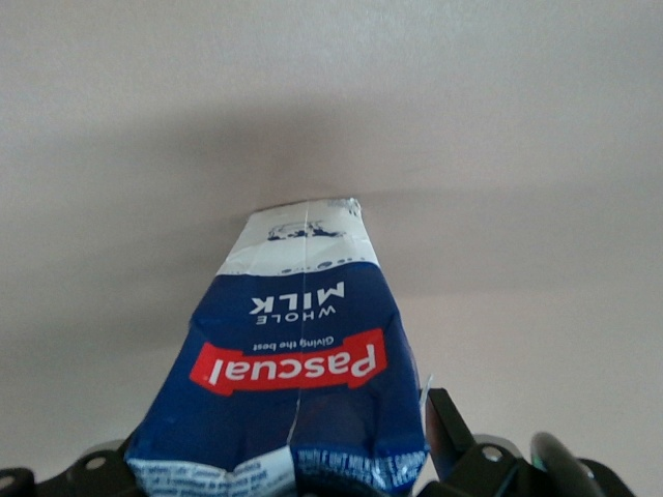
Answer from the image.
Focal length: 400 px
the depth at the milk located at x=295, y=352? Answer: 12.2 centimeters
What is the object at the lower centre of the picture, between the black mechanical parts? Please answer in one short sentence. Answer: It is a package of Pascual whole milk.
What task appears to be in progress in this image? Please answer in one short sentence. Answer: A gripper appears to be grasping or handling an item against a plain, pale surface.
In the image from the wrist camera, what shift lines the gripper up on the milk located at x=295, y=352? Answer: Left by 0.1 centimeters and up by 3.3 centimeters
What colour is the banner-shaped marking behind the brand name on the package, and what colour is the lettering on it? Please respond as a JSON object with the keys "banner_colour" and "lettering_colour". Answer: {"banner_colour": "red", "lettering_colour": "white"}
